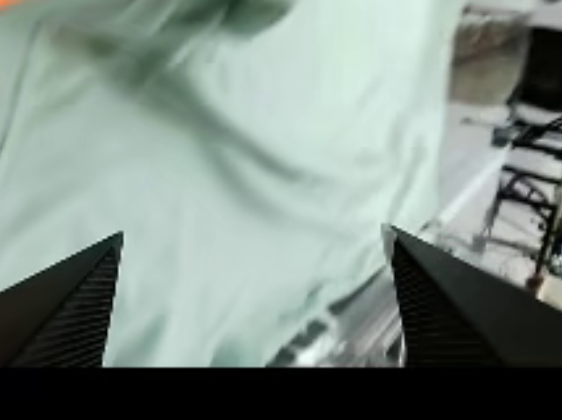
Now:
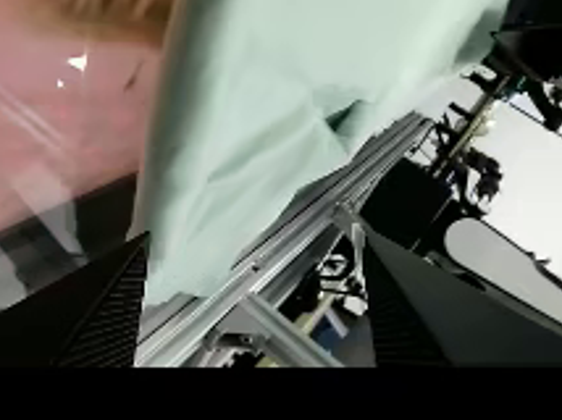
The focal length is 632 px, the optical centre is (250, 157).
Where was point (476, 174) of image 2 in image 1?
out of view
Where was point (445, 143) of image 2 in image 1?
[545, 221]
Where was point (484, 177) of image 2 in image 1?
out of view
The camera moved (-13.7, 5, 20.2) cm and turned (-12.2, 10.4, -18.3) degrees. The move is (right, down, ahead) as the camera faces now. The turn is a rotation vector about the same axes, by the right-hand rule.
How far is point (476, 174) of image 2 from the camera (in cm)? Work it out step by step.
In image 1: out of view, so can't triangulate
Estimated depth ≈ 291.2 cm
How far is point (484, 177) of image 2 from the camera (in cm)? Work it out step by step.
In image 1: out of view, so can't triangulate
Estimated depth ≈ 290.8 cm
